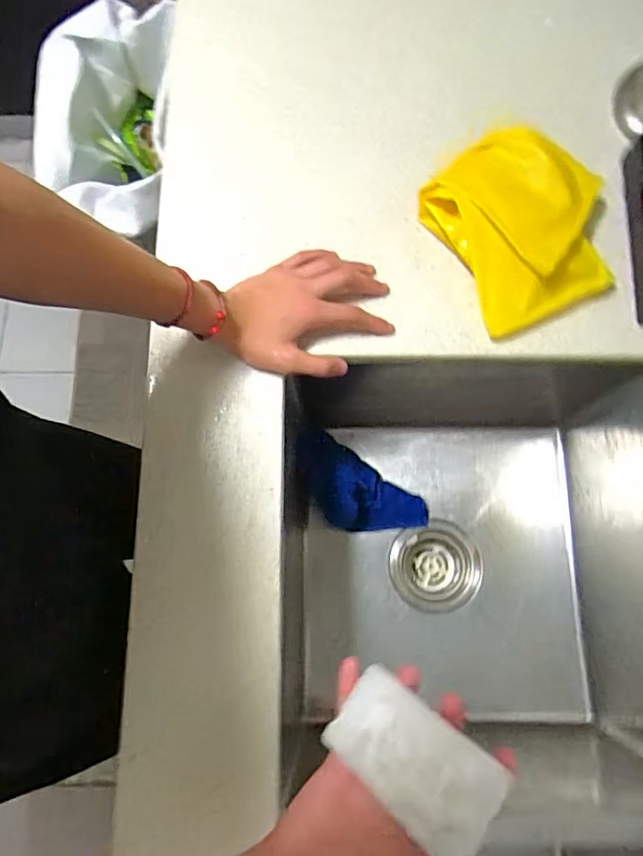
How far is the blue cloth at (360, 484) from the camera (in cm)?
67.8
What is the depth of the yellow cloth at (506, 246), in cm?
51.1
